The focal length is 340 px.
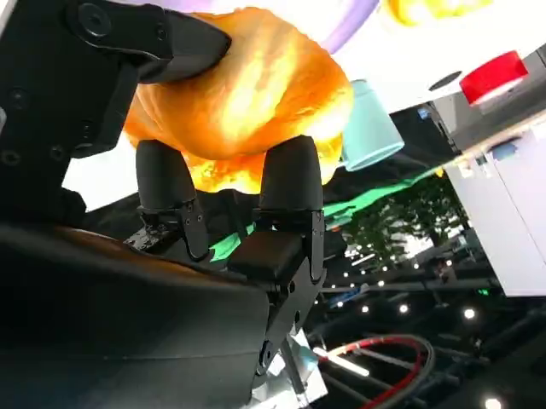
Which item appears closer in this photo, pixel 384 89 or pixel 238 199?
pixel 384 89

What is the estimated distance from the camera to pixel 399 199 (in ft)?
13.63

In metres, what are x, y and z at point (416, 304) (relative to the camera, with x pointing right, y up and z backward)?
(2.310, -1.565, -5.361)

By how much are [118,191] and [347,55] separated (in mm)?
338

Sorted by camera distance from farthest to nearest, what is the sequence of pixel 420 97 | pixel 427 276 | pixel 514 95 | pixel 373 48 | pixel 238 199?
pixel 427 276 > pixel 514 95 > pixel 238 199 > pixel 420 97 > pixel 373 48

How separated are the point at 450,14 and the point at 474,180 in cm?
240.4

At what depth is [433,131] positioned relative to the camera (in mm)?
1049

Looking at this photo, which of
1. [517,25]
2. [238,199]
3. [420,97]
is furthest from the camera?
[238,199]

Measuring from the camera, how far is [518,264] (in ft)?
7.59

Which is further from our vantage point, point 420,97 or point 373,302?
point 373,302

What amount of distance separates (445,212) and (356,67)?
4.32m

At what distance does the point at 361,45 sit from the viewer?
338 mm

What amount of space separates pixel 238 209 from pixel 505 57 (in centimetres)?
62.0

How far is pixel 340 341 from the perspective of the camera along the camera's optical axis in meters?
5.45

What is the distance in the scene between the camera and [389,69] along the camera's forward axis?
1.405 feet

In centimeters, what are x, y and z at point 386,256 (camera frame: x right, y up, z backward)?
(152.7, -66.7, -452.7)

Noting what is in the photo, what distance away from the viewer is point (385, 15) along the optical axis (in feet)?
0.98

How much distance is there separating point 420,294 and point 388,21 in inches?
226.46

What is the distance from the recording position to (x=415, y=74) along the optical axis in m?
0.48

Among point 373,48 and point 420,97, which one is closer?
point 373,48

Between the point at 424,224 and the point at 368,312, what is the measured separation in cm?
195.2

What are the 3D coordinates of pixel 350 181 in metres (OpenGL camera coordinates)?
(0.216, 0.073, -0.944)

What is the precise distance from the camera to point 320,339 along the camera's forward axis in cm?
543.6
